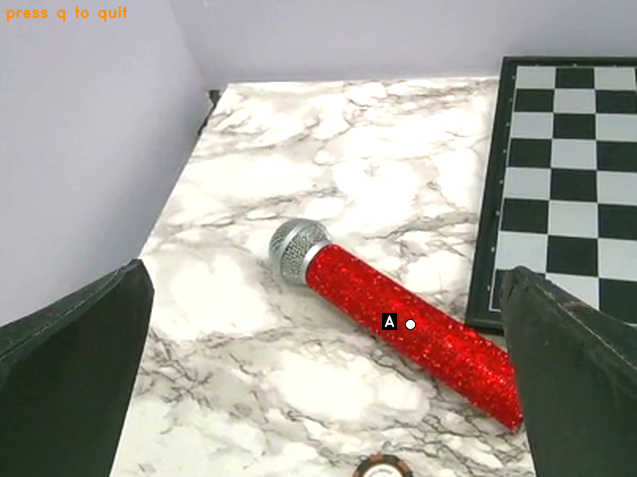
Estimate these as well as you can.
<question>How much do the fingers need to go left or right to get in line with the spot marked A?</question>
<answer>46 mm right</answer>
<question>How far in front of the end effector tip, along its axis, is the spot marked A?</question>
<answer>122 mm</answer>
